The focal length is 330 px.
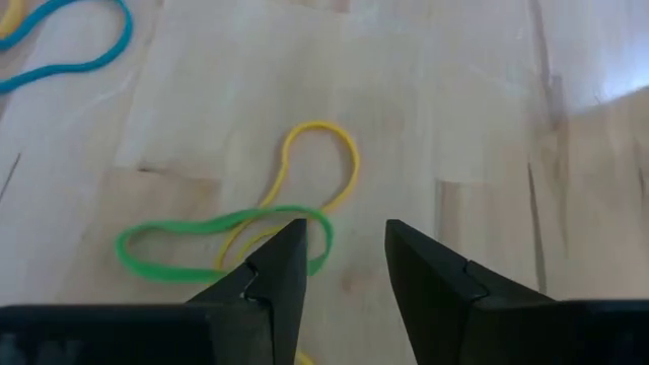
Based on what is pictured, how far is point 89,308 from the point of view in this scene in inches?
1.32

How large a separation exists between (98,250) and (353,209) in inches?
3.76

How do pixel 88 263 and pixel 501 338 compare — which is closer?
pixel 501 338

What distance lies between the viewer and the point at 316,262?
0.126 metres

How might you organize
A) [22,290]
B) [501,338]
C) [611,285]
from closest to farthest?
[501,338]
[22,290]
[611,285]

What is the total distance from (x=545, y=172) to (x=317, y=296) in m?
0.115

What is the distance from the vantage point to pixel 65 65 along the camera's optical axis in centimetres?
13.6

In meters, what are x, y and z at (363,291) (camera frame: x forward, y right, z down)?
(0.124, 0.015, 0.042)

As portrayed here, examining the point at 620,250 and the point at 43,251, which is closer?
the point at 43,251

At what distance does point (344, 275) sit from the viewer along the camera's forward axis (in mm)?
125

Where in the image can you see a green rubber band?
[204, 243]

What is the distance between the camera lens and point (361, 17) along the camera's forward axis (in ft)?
0.530

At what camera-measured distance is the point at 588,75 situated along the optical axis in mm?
166

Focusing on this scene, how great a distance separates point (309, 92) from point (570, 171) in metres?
0.123

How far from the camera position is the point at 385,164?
140 millimetres

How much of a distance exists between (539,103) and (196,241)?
0.167m

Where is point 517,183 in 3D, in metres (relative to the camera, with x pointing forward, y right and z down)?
(0.145, 0.086, 0.001)

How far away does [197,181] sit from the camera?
130 millimetres
